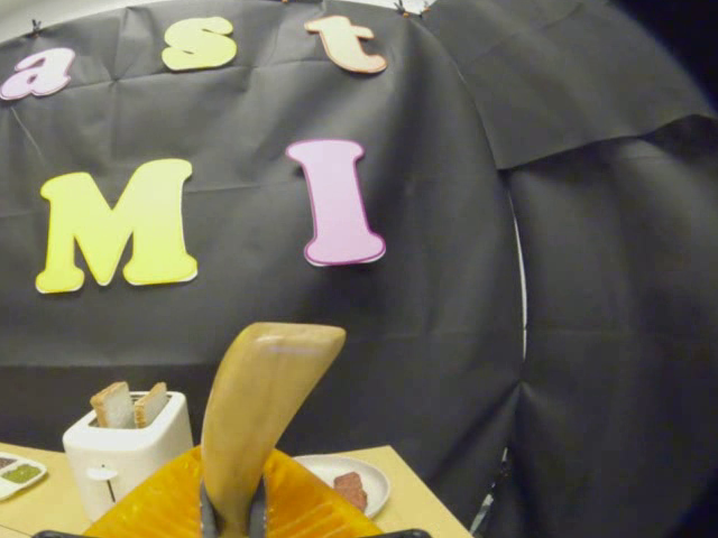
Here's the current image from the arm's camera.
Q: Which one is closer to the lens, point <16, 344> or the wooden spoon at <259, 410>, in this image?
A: The wooden spoon at <259, 410>
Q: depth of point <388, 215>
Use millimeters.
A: 794 millimeters
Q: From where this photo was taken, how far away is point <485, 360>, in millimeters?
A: 802 millimeters
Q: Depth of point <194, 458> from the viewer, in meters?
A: 0.101 meters
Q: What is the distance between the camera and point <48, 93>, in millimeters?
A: 590 millimeters
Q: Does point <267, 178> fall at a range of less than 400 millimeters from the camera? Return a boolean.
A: False
